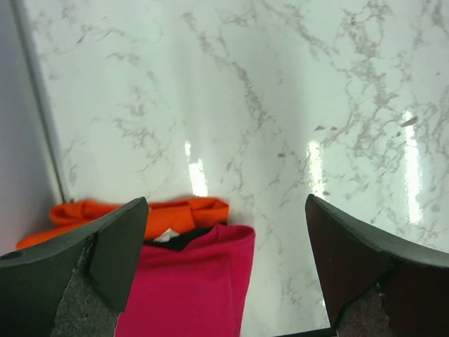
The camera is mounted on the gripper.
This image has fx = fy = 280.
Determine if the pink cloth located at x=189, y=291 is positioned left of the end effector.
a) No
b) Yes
b
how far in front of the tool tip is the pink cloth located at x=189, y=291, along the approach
15 millimetres.
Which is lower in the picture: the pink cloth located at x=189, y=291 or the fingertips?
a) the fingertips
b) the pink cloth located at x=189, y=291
b
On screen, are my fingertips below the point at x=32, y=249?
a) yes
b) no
b
